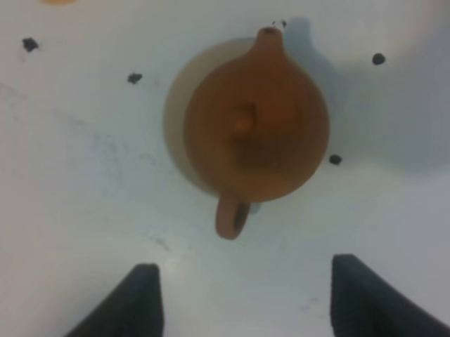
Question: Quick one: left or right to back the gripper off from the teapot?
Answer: left

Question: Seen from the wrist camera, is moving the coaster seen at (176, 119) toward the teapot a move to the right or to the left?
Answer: right

